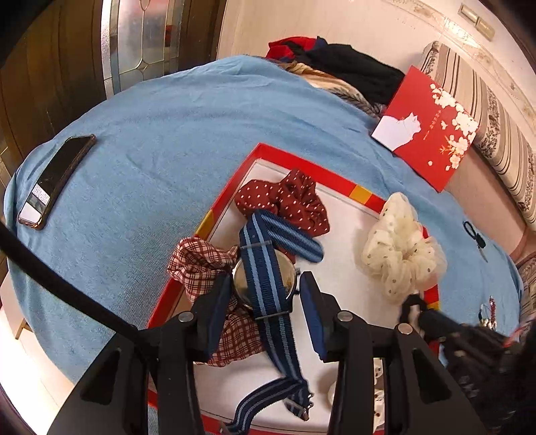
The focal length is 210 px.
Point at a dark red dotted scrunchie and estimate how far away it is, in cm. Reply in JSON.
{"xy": [285, 201], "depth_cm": 17.1}
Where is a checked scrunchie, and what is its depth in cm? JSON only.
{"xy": [201, 264], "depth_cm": 12.6}
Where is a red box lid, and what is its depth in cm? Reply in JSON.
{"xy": [429, 134], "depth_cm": 33.9}
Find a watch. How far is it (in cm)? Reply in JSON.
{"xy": [265, 284], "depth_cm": 11.5}
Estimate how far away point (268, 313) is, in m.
0.11
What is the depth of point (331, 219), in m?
0.22
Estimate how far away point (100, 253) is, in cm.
14.3
